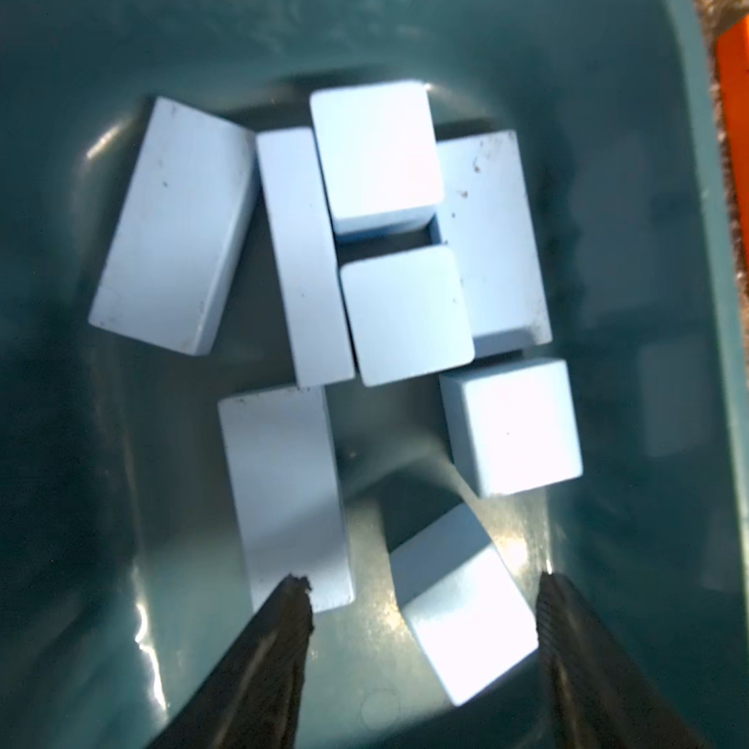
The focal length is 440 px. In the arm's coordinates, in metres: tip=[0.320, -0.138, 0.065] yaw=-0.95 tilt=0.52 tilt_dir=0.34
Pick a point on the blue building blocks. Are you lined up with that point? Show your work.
Blue building blocks: at (406, 317)
Going straight down, the gripper lands at: (394, 514)
Error right in the picture ~ -0.001 m
Error up in the picture ~ 0.057 m
Picture right, in the arm's axes = (cos(yaw), sin(yaw)) = (cos(-0.95), sin(-0.95)) = (0.582, -0.813)
Picture up, in the arm's axes = (-sin(yaw), cos(yaw)) = (0.813, 0.582)
Move = error right * picture right + error up * picture up = -0.001 * (0.582, -0.813) + 0.057 * (0.813, 0.582) = (0.046, 0.034) m
New position = tip + move = (0.320, -0.138) + (0.046, 0.034) = (0.366, -0.104) m
Length of the move = sqrt(0.046**2 + 0.034**2) = 0.057 m
Lined up (within 0.02 m)? 0.057 >= 0.02, so no
